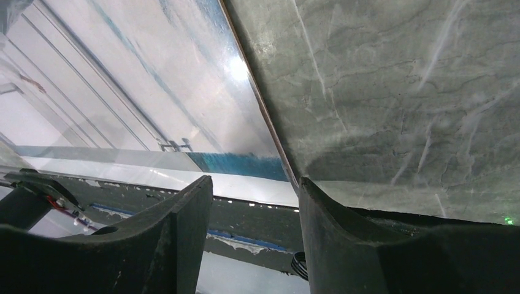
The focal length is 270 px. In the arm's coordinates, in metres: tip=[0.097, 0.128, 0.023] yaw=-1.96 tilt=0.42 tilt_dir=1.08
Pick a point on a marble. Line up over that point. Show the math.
Marble: pixel (387, 76)
Spot straight below the gripper: (264, 162)
Gap right in the picture ≈ 0.048 m
Gap up in the picture ≈ 0.068 m
Picture right, in the arm's axes = (cos(yaw), sin(yaw)) = (cos(-1.96), sin(-1.96)) = (-0.379, -0.925)
Picture up, in the arm's axes = (-sin(yaw), cos(yaw)) = (0.925, -0.379)
Move = gap right * picture right + gap up * picture up = 0.048 * (-0.379, -0.925) + 0.068 * (0.925, -0.379) = (0.045, -0.070) m
Goal = tip + move = (0.097, 0.128) + (0.045, -0.070) = (0.142, 0.058) m
Distance to move = sqrt(0.045^2 + (-0.070)^2) = 0.083 m
Lined up to begin with (within 0.02 m)? 0.083 >= 0.02, so no
